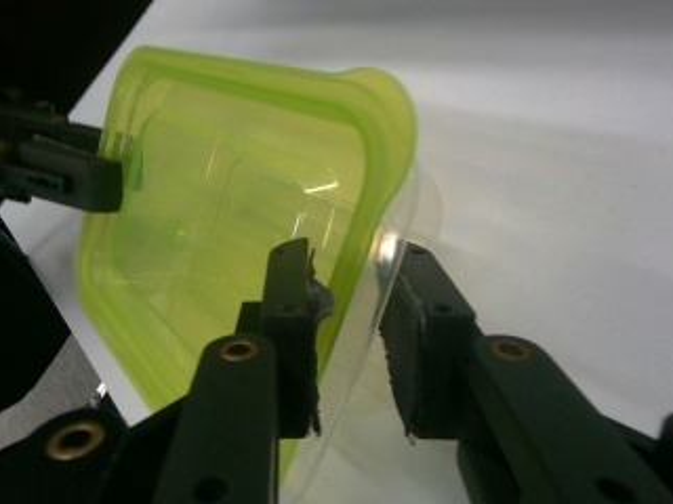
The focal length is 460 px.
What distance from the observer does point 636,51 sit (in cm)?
15.8

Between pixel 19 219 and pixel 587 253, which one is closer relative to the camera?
pixel 587 253

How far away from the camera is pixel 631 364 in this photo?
0.12m

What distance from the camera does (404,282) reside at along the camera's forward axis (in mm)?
87

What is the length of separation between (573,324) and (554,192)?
0.04m

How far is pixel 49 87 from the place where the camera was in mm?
908

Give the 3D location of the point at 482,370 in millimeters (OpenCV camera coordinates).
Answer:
(21, 17, 68)

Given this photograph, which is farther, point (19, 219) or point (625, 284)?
point (19, 219)

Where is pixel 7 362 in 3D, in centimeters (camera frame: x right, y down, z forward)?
(-87.6, 29.4, 115.6)

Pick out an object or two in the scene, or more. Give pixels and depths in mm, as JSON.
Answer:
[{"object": "lid", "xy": [211, 200], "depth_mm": 186}]

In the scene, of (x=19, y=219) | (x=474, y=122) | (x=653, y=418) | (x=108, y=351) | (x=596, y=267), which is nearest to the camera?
(x=653, y=418)

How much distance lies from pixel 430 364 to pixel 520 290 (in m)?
0.08

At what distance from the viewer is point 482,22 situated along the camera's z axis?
0.654 ft

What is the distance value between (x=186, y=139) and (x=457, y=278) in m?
0.12

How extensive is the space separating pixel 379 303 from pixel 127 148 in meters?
0.15

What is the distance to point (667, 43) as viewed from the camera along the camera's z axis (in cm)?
15.3

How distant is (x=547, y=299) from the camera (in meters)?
0.14

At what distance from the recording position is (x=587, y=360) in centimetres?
12.7
